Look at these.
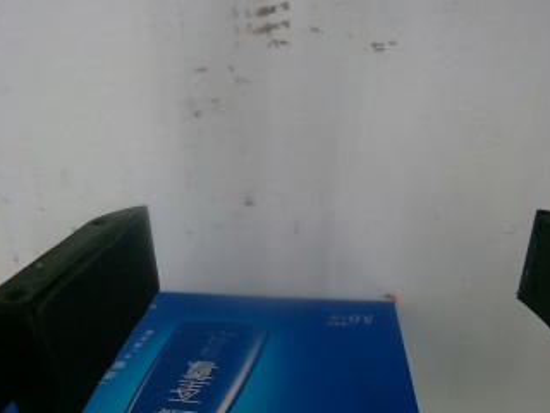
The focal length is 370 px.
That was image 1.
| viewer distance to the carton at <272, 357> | 23.6 cm |
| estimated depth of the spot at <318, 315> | 27.9 cm |
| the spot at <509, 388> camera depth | 30.0 cm |
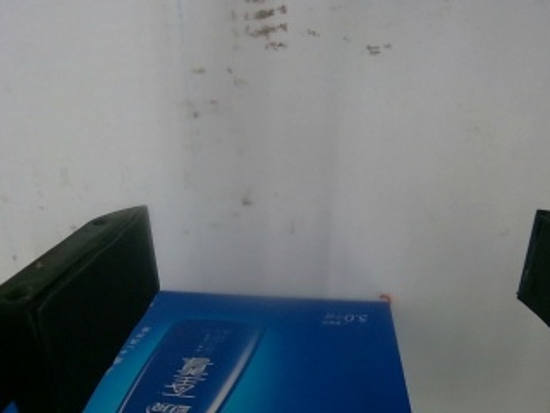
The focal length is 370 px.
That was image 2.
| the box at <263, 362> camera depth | 23.1 cm |
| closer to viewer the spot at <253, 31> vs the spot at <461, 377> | the spot at <253, 31> |
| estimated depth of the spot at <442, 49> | 24.6 cm |
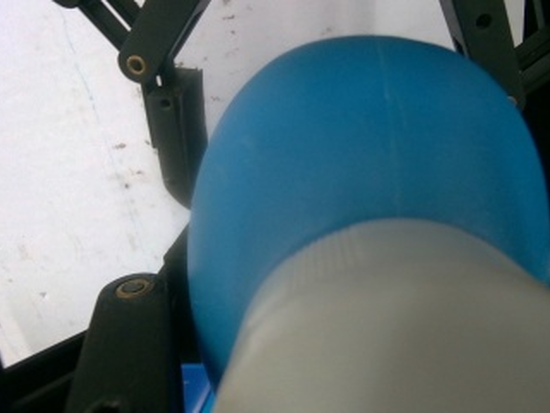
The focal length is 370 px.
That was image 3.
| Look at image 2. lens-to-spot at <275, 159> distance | 28.5 cm |
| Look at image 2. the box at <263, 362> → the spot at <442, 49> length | 23.7 cm |
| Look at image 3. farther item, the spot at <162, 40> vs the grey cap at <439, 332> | the spot at <162, 40> |
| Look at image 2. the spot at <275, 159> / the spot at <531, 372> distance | 27.5 cm |
